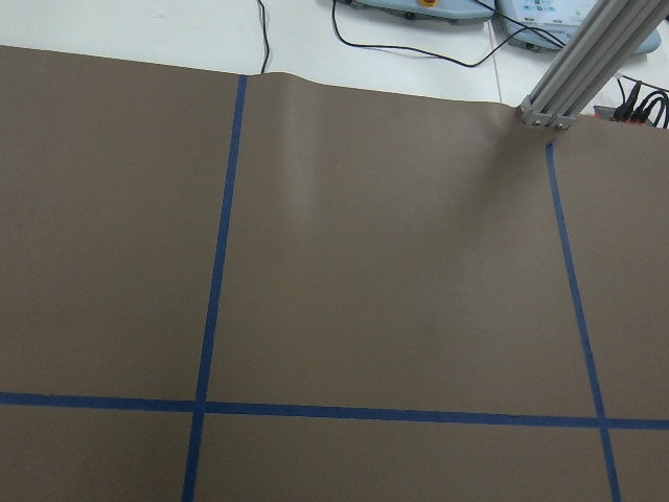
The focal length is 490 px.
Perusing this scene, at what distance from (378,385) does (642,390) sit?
0.286m

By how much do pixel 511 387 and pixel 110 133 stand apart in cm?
51.2

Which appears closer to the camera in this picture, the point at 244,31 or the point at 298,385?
the point at 298,385

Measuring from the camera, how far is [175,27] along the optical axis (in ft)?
2.487

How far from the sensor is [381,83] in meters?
0.777

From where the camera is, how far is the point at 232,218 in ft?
1.719

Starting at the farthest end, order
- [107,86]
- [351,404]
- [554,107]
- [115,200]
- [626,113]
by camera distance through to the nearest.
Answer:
1. [626,113]
2. [554,107]
3. [107,86]
4. [115,200]
5. [351,404]

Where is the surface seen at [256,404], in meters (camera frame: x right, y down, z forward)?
(-0.073, 0.139, 0.450)

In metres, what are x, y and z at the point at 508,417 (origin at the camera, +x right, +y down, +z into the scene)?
(0.172, 0.162, 0.480)

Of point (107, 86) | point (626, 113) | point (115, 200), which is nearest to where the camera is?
point (115, 200)

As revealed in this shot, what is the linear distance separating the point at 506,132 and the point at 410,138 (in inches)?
5.22

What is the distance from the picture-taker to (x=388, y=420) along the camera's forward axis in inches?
18.18

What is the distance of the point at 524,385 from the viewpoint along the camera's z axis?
496 mm

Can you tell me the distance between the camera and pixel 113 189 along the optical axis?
51.7cm

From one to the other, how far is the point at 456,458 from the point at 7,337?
429mm

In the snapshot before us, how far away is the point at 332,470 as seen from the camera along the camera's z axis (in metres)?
0.437

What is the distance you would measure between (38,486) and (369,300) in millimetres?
334

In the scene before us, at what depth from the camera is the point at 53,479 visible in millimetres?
402

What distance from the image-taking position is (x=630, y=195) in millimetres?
621

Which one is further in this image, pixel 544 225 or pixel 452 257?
pixel 544 225

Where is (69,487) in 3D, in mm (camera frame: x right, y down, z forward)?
(-220, 194, 401)

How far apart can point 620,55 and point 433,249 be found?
295 millimetres

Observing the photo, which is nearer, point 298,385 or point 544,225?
point 298,385
